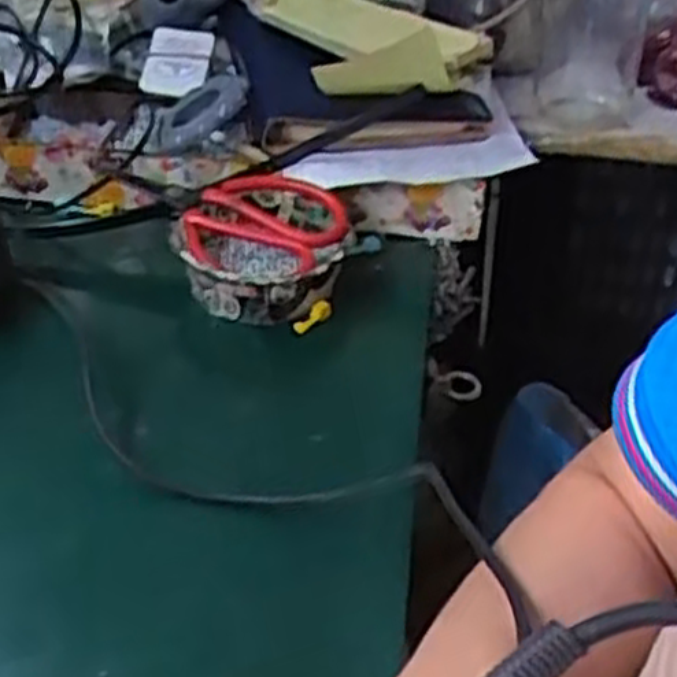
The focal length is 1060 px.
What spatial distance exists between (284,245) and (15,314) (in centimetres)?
18.5

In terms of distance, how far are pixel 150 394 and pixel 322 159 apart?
0.764ft

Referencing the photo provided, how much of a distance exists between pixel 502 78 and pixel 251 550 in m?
0.559

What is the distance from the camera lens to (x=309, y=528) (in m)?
0.527

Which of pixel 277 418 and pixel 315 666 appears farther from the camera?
pixel 277 418

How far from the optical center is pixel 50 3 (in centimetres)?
91.9

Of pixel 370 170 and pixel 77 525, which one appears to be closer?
pixel 77 525

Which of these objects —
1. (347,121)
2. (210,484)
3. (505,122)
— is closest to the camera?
(210,484)

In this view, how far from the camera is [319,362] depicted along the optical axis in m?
0.670

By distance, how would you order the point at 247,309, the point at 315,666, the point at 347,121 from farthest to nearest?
1. the point at 347,121
2. the point at 247,309
3. the point at 315,666

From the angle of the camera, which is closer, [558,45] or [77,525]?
[77,525]

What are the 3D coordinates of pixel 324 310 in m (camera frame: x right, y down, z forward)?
(-0.010, -0.018, 0.695)

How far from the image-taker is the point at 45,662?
46.9 centimetres

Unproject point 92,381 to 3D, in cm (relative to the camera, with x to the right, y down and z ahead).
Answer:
(-14.7, 2.6, 62.2)

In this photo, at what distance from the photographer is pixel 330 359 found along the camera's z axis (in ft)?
2.204

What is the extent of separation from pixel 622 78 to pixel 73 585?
2.010 ft

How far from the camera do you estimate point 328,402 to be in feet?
2.066

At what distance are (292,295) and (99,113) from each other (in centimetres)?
31.6

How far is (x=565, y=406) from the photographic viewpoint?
3.357ft

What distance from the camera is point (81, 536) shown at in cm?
52.7

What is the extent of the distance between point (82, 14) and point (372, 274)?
37.3 cm

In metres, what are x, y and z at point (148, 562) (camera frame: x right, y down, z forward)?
(-0.093, 0.110, 0.514)

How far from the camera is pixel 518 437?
3.009 ft
